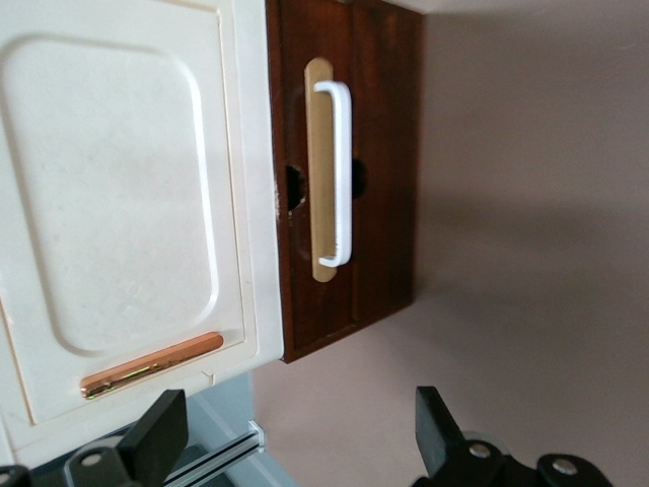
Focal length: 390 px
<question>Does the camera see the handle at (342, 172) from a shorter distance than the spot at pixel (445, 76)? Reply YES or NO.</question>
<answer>YES.</answer>
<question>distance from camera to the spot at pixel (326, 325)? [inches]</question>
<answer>16.8 in.</answer>
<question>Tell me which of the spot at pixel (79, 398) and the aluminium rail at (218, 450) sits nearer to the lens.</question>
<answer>The spot at pixel (79, 398).</answer>
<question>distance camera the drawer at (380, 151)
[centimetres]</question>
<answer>41.3 cm.</answer>
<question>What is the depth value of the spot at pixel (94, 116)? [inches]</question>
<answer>9.7 in.</answer>
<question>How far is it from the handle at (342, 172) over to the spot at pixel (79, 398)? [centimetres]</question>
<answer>26.6 cm.</answer>
